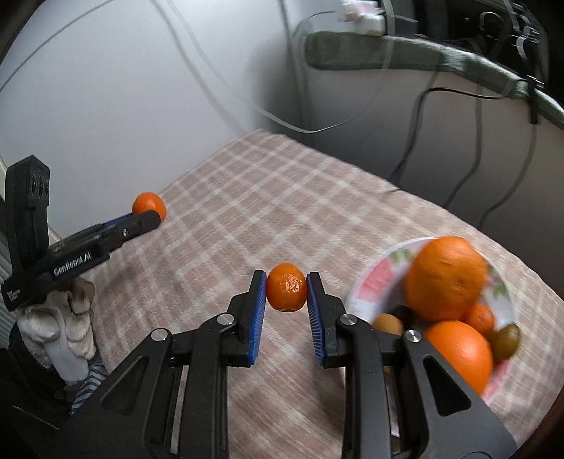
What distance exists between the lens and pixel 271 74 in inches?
15.73

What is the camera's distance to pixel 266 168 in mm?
342

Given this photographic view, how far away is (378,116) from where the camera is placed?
1.161 feet

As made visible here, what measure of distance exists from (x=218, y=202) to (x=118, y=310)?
216 millimetres

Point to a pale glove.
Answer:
(67,318)

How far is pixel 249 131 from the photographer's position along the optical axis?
17.65 inches

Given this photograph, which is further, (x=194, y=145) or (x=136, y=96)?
(x=194, y=145)

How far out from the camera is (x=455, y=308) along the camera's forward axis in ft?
0.365

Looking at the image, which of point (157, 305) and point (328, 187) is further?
point (328, 187)

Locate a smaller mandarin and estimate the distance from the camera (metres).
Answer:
(286,292), 0.110 metres

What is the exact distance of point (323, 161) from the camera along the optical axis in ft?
1.070

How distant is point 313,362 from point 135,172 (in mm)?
394

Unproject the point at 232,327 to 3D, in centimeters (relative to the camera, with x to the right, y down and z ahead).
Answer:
(-2.0, 4.0, 7.4)

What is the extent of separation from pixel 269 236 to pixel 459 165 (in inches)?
13.51

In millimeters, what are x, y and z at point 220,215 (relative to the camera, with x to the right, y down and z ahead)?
(-86, -11, 288)

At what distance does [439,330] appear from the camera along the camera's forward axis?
0.108 meters

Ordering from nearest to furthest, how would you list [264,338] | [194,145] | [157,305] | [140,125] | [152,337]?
[152,337]
[264,338]
[157,305]
[140,125]
[194,145]

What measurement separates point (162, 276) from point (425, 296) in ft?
0.913

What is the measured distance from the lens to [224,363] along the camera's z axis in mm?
61
